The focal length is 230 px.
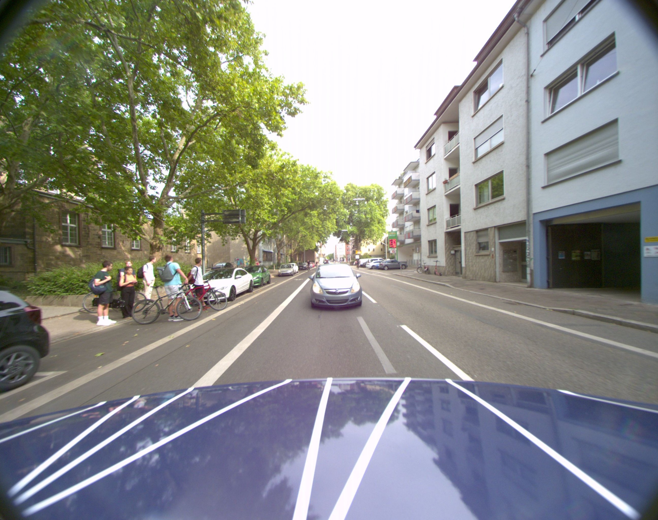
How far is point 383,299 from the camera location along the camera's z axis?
958 cm

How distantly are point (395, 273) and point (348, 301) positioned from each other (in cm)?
2048

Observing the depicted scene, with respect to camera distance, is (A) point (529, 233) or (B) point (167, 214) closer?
(A) point (529, 233)

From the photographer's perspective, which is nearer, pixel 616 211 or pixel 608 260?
pixel 616 211

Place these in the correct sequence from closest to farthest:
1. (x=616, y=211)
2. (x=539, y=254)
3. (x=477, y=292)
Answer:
(x=616, y=211) → (x=539, y=254) → (x=477, y=292)

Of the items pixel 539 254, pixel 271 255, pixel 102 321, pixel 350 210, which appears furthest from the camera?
pixel 350 210

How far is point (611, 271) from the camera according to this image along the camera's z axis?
1025 centimetres

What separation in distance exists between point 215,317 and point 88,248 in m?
25.5

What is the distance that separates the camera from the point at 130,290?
286 inches

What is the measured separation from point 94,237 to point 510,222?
35061mm

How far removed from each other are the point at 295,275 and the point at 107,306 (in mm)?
21192

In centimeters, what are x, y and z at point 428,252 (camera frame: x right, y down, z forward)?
(900, -93, 2117)

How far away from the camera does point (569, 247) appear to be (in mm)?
9989

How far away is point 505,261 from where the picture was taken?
12.6 metres

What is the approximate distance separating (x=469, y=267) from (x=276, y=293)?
1236cm

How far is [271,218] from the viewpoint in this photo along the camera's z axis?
25561 mm

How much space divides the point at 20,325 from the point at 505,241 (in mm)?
16487

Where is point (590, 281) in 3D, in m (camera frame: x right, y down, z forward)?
(11.13, 0.80, 9.89)

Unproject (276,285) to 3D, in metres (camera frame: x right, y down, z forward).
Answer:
(-3.88, 1.67, 16.61)

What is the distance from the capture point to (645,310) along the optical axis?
658 cm

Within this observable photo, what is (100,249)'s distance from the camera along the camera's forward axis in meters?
24.1

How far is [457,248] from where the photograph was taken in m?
17.6
